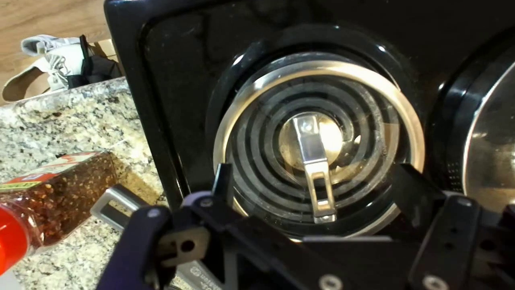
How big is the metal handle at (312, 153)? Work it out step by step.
Real span ≈ 9.2 cm
Edge pixels: (304, 114), (327, 222)
Span in the image = sqrt((327 - 304)^2 + (222 - 114)^2) = 110 px
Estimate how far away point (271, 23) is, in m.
0.24
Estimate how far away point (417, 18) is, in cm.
23.5
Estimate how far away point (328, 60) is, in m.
0.23
